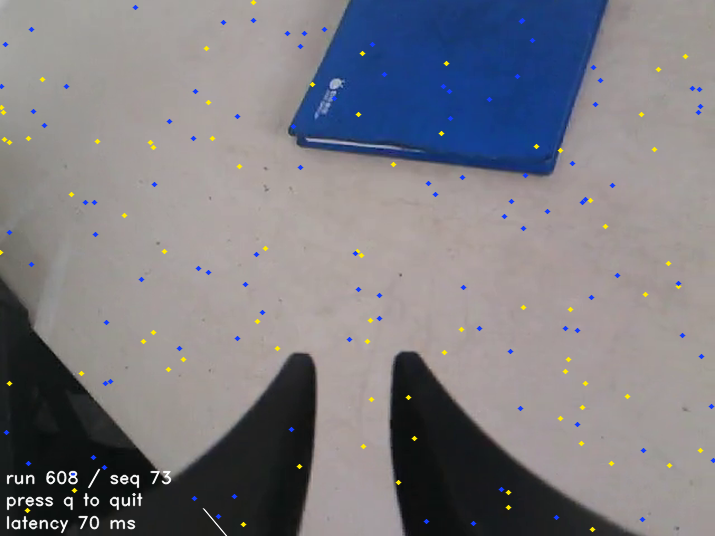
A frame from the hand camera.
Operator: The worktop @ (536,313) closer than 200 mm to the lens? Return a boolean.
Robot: False
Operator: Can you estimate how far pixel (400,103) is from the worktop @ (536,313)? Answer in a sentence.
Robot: Measured point to point, the worktop @ (536,313) and pixel (400,103) are 170 mm apart.
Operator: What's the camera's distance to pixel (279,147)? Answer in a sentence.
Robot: Pixel (279,147) is at a depth of 425 mm.
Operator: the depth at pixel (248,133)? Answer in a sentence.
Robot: The camera is separated from pixel (248,133) by 448 mm.
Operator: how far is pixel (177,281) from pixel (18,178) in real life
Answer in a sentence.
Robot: A string stretched from pixel (18,178) to pixel (177,281) would measure 274 mm.
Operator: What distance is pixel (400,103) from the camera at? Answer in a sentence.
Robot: The camera sees pixel (400,103) at a depth of 373 mm.
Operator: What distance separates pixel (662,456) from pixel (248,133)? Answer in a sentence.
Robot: Pixel (248,133) lies at a distance from pixel (662,456) of about 353 mm.
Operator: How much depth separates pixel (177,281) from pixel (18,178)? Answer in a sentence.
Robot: The difference in camera distance, pixel (18,178) minus pixel (177,281), is 153 mm.
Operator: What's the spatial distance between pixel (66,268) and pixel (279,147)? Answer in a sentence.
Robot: A string stretched from pixel (66,268) to pixel (279,147) would measure 207 mm.
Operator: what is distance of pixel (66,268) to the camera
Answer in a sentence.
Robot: In this image, the depth of pixel (66,268) is roughly 459 mm.
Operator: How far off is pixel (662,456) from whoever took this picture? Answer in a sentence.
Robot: Pixel (662,456) appears at a camera distance of 237 mm.
